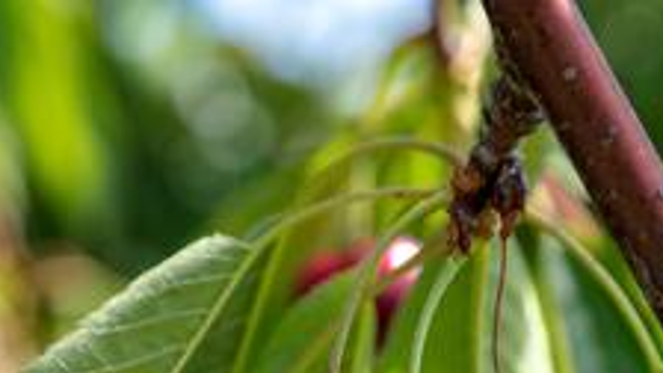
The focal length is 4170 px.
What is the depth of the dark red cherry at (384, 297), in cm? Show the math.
Edges: (295, 293), (419, 247)
Actual size: about 2.2 cm
Size in pixels = sqrt((419 - 295)^2 + (293 - 247)^2) = 132 px
Depth = focal length * actual size / size in pixels = 4170 * 2.2 / 132 = 69.5 cm
